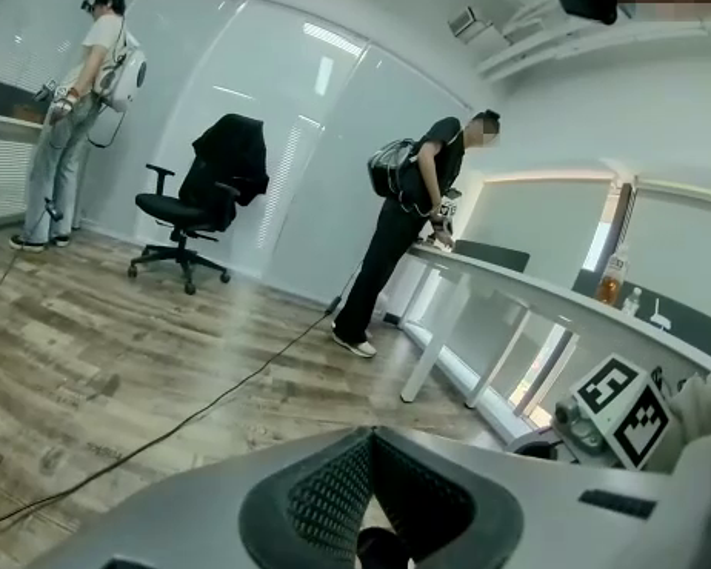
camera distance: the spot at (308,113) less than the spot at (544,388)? No
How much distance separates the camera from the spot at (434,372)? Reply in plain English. The spot at (434,372) sits about 1.50 m away.
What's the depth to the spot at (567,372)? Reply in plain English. 0.94 m.
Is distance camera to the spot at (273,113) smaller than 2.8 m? Yes
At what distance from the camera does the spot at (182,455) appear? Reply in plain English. That's 0.41 m.
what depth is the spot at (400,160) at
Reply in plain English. 1.25 m, roughly.
